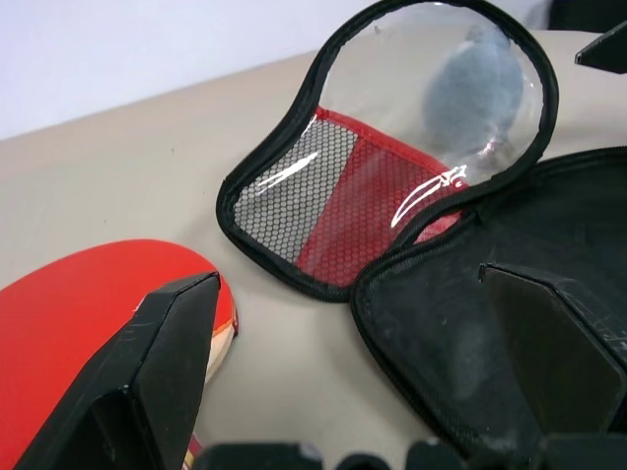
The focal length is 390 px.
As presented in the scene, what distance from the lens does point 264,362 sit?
170mm

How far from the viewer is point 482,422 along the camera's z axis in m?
0.133

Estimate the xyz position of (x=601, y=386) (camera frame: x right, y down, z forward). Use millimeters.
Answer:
(48, 25, 63)

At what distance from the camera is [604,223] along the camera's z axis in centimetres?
21.1

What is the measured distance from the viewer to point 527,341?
8.4cm

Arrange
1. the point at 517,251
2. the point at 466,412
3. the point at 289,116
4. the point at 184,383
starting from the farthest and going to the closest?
the point at 289,116
the point at 517,251
the point at 466,412
the point at 184,383

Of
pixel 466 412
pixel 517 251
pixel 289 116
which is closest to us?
pixel 466 412

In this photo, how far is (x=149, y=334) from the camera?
6.8 centimetres

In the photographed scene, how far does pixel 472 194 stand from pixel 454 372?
0.378 feet

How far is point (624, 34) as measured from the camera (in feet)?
0.705

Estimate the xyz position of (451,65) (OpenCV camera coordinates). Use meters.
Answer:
(0.100, -0.124, 0.280)

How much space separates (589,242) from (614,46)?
0.117 meters

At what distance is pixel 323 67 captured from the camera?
26.1cm

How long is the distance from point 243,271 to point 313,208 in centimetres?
5.5

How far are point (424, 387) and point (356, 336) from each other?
4.1 centimetres

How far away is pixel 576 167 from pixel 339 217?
0.168m

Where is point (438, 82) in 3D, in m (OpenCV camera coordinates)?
(0.090, -0.111, 0.278)

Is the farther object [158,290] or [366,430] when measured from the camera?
[366,430]

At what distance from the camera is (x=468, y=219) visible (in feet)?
0.704

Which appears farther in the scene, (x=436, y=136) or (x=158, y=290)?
(x=436, y=136)

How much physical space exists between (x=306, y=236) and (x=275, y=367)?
7.7 centimetres

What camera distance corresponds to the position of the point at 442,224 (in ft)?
0.702

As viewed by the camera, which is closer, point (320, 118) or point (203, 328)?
point (203, 328)
